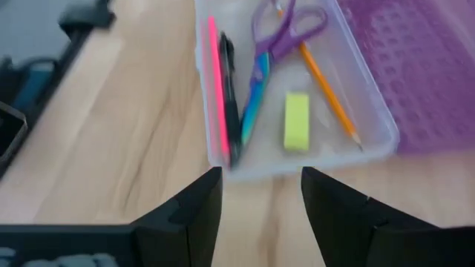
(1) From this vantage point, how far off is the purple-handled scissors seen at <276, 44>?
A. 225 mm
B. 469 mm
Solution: A. 225 mm
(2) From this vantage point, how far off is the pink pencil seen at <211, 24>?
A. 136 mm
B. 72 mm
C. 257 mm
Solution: C. 257 mm
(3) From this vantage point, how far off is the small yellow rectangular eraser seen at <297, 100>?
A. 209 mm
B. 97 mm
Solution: A. 209 mm
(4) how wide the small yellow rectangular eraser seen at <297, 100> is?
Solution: 19 mm
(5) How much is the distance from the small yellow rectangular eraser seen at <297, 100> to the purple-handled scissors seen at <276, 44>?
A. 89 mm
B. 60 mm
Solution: B. 60 mm
